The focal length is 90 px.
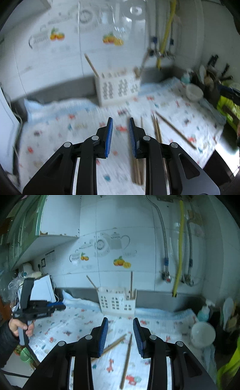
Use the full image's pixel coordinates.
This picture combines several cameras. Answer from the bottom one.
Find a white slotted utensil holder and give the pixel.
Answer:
[118, 302]

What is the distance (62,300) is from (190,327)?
94.9 centimetres

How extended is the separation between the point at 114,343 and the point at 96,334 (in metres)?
0.281

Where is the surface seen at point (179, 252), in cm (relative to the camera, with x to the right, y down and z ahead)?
(28.4, -21.4, 33.5)

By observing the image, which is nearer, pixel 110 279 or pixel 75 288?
pixel 110 279

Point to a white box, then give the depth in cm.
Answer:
(42, 291), 52.5 cm

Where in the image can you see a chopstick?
[131,285]

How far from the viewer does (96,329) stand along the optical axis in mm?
93

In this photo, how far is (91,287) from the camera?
603 mm

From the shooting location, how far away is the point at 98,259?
0.508m

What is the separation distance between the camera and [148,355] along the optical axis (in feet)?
0.210

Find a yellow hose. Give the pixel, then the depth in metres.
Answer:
(179, 255), 0.344 metres

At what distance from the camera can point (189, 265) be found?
0.347 metres

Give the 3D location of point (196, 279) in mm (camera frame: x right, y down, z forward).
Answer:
(441, -103, 386)

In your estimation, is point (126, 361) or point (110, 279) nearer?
point (126, 361)

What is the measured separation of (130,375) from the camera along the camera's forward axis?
0.205 meters

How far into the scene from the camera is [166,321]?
42.3 cm

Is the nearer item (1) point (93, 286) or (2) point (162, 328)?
(2) point (162, 328)

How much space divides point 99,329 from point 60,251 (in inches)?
29.03

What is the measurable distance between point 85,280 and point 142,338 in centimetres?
59.3

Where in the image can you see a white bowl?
(202, 334)

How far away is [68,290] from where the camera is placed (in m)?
0.652

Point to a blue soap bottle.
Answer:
[204, 312]
